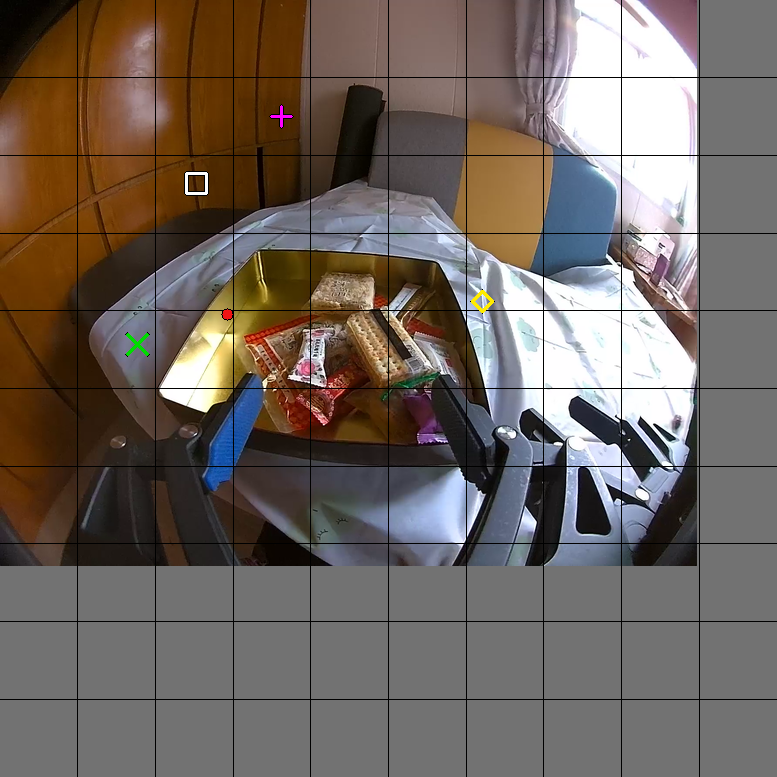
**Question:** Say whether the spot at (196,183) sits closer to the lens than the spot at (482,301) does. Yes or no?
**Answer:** no

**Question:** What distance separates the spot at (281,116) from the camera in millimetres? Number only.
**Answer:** 1061

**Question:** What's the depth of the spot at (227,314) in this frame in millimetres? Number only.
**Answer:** 311

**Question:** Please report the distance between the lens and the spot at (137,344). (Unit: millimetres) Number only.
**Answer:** 278

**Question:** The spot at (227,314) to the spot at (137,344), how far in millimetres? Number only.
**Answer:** 144

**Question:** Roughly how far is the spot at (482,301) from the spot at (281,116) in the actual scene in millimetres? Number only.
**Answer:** 1263

